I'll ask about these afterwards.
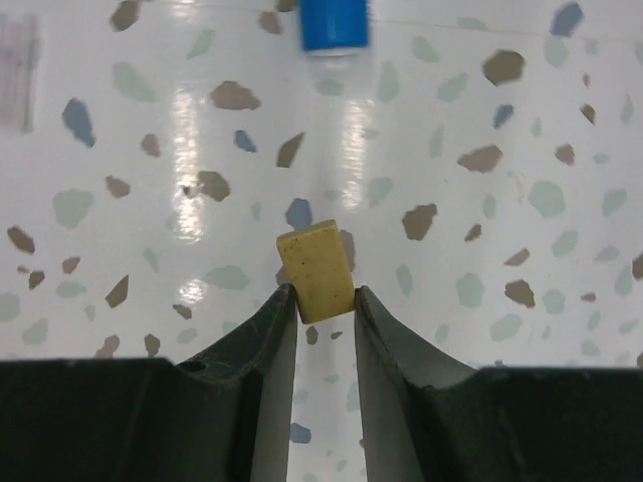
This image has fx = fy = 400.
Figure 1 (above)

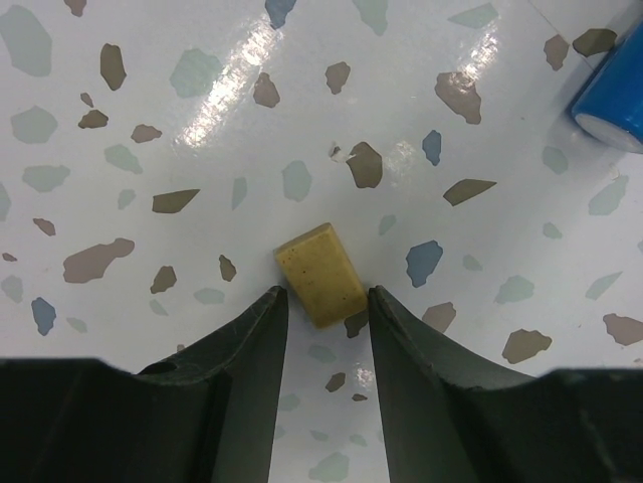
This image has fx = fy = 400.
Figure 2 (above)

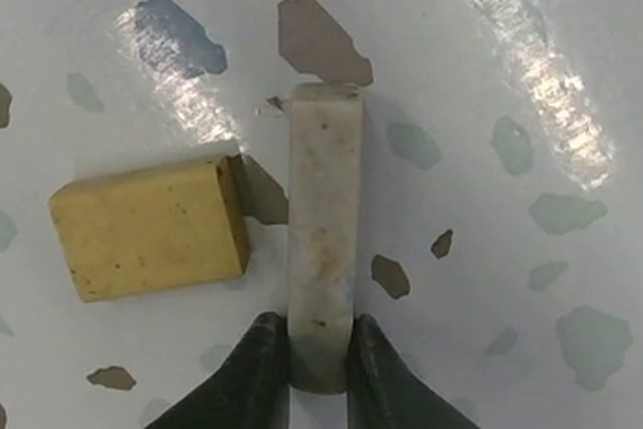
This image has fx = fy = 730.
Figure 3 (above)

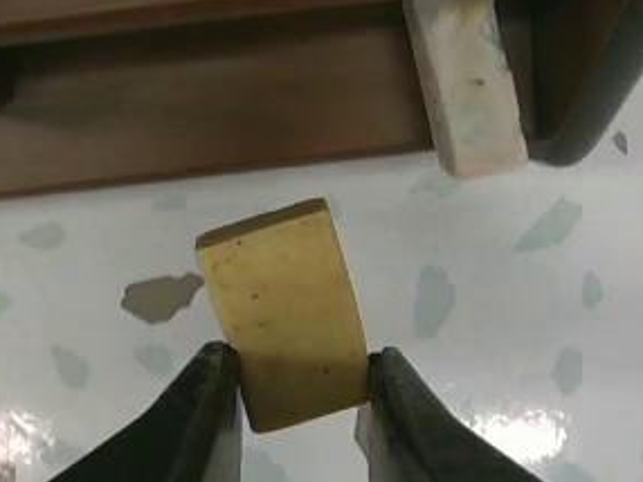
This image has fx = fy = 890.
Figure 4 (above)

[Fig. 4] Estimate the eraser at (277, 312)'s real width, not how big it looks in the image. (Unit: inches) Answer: roughly 0.8 inches
